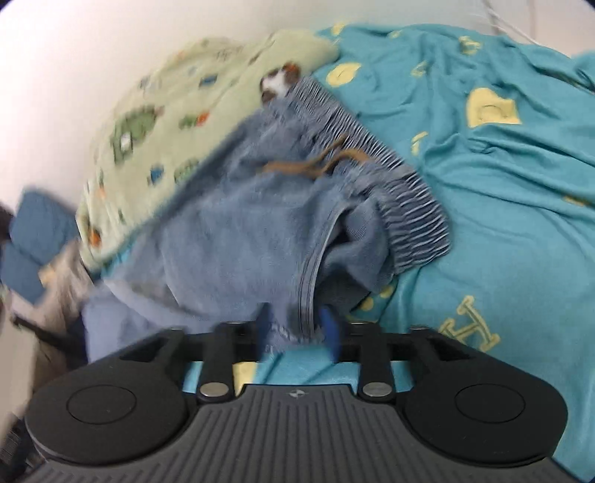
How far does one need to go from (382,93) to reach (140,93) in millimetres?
784

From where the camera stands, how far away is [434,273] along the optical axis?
0.185 meters

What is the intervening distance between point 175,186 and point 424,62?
0.523 m

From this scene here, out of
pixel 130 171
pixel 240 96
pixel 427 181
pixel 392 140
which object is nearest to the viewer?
pixel 427 181

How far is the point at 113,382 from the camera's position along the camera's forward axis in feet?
0.163

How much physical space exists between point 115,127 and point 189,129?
0.315 meters

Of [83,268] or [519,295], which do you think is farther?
[83,268]

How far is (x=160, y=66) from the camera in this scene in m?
0.835

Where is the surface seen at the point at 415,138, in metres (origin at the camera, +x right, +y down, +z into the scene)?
(0.117, -0.105, 0.246)

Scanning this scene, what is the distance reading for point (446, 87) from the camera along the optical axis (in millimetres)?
245

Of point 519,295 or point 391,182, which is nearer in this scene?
point 519,295

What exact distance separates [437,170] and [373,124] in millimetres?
135

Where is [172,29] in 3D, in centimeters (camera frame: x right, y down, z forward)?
(-53.2, -91.2, 83.3)

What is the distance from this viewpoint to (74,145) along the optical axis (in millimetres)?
901

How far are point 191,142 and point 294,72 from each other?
0.265 m

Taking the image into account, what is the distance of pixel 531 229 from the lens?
5.68 inches

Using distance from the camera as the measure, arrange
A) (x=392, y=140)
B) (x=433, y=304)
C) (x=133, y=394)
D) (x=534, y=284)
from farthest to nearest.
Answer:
(x=392, y=140), (x=433, y=304), (x=534, y=284), (x=133, y=394)

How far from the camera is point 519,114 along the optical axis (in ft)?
0.568

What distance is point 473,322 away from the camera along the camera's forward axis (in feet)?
0.493

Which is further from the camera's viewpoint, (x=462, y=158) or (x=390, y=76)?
(x=390, y=76)

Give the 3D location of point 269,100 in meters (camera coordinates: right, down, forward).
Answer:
(-0.054, -0.272, 0.480)

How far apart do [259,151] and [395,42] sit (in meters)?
0.318

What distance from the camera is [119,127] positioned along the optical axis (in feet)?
2.071
